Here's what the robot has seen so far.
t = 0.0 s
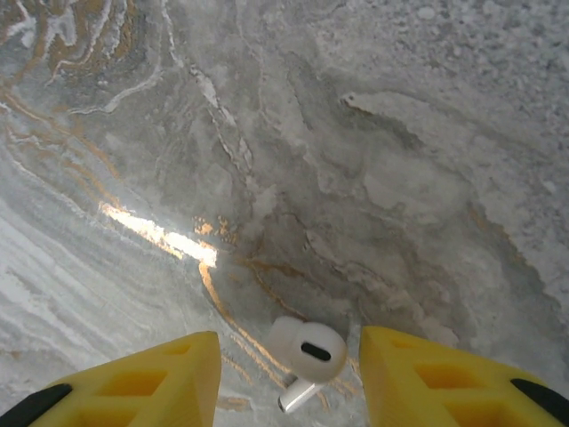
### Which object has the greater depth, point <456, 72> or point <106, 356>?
point <106, 356>

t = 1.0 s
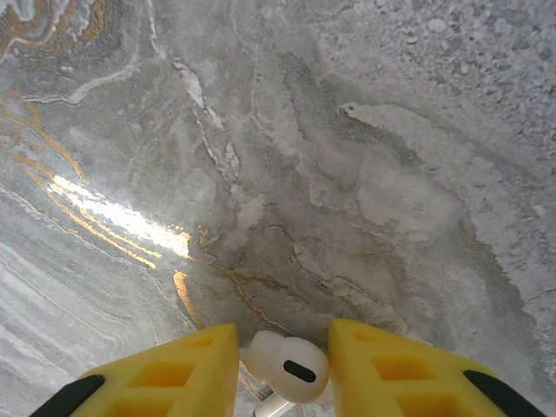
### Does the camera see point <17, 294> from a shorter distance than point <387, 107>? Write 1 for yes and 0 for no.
0

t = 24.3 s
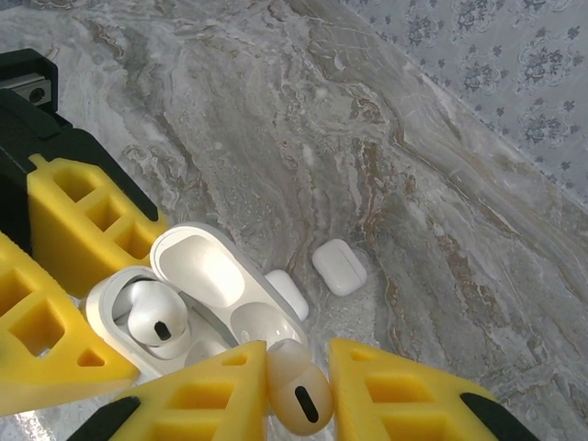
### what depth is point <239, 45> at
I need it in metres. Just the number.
0.531

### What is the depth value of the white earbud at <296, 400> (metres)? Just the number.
0.081

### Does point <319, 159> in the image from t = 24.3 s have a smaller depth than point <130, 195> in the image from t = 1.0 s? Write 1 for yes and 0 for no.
0

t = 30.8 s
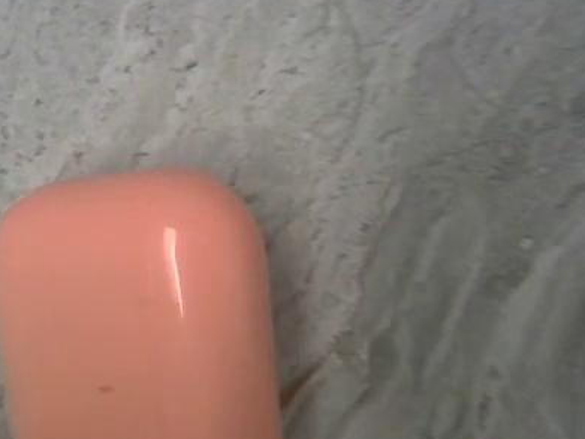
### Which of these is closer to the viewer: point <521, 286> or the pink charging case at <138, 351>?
pink charging case at <138, 351>

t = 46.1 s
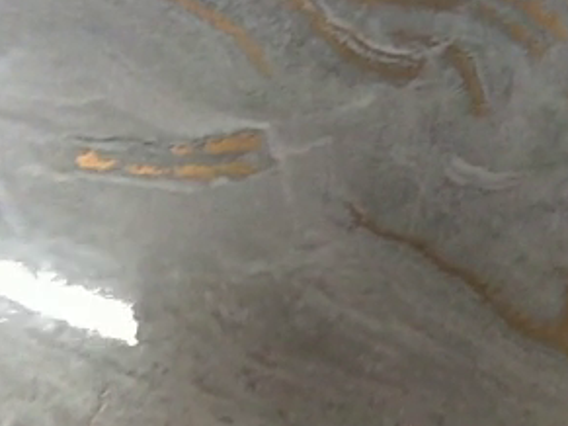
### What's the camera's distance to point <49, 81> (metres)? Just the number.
0.094

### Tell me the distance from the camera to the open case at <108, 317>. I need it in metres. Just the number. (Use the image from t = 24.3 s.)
0.091

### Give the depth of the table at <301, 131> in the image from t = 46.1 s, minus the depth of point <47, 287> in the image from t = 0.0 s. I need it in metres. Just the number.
-0.023

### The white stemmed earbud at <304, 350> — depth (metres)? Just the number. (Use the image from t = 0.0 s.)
0.096

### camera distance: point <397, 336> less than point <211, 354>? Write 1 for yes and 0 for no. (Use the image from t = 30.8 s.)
0

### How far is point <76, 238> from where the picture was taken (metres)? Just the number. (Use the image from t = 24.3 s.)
0.106

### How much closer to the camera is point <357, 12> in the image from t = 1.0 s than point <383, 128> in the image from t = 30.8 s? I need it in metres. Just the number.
0.045

